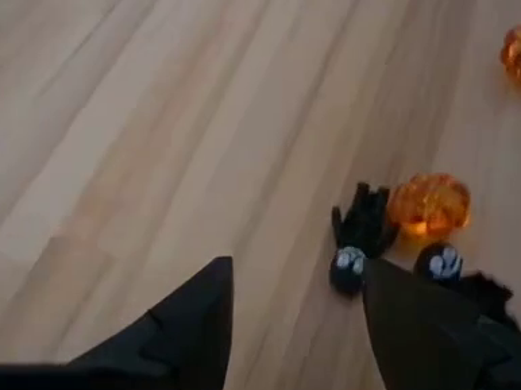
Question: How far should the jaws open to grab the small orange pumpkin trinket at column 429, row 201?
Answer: Roughly 24 mm

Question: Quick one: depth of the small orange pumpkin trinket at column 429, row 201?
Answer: Roughly 135 mm

